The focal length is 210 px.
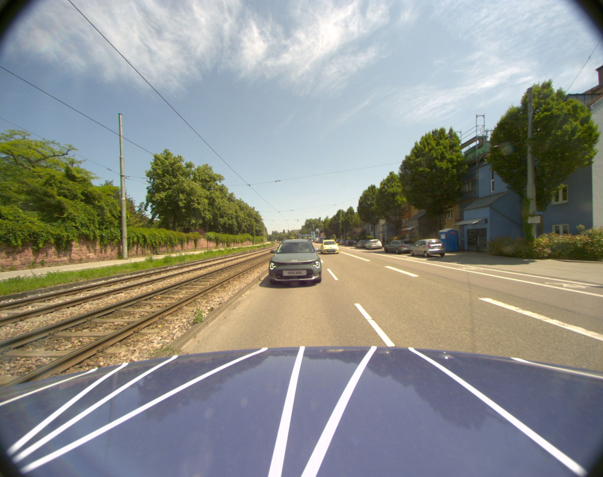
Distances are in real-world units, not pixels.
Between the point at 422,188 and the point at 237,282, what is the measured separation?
71.4 feet

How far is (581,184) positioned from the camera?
44.7ft

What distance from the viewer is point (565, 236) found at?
43.0 feet

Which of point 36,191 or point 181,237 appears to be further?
point 181,237

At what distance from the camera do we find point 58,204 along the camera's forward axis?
1244 centimetres

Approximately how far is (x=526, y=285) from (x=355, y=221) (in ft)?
153

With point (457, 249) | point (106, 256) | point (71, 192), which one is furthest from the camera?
point (457, 249)

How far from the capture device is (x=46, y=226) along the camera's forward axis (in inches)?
481

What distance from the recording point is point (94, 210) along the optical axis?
588 inches

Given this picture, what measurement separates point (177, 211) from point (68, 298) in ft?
95.7

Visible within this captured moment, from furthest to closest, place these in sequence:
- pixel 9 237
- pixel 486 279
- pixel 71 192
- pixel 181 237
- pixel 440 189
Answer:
pixel 181 237 → pixel 440 189 → pixel 71 192 → pixel 9 237 → pixel 486 279

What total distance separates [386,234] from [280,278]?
107 feet

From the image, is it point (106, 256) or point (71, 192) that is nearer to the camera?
point (71, 192)

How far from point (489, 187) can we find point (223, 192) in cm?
4526

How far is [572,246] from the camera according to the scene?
1264 cm

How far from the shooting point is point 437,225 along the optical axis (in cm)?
2867

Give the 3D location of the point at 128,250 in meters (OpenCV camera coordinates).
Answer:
(-14.70, 0.82, 17.88)

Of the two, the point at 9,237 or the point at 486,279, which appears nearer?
the point at 486,279

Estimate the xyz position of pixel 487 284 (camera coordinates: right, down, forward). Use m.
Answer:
(6.37, 1.49, 7.31)

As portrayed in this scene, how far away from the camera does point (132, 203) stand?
98.5ft

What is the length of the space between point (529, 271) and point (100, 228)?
86.2ft

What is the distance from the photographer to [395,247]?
2309 cm

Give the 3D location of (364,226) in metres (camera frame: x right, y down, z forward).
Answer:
(15.71, -3.58, 53.53)
